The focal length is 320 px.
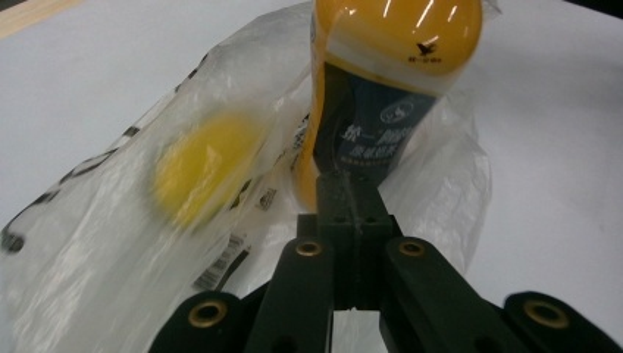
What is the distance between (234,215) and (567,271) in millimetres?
208

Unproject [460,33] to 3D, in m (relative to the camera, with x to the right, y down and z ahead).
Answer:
(0.047, -0.046, 0.101)

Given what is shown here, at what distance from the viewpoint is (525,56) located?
0.309 m

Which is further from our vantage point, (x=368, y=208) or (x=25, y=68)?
(x=25, y=68)

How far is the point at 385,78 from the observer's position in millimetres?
110

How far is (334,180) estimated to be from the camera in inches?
4.36

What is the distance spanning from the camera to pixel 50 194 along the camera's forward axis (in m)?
0.185

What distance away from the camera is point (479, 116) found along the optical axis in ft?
0.846

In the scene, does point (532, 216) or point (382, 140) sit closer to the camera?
point (382, 140)

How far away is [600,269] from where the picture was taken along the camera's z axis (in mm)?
198

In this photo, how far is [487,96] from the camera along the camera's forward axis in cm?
27.2

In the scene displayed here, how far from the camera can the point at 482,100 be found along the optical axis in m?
0.269

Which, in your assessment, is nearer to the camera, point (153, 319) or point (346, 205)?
point (346, 205)

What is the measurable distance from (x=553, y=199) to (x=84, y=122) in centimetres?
32.8

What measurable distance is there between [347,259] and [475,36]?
84 millimetres

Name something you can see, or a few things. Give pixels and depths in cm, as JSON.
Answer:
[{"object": "bottle", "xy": [397, 72], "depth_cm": 10.7}]

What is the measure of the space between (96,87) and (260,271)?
0.182 meters

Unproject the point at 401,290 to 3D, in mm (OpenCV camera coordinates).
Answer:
(17, 22, 61)
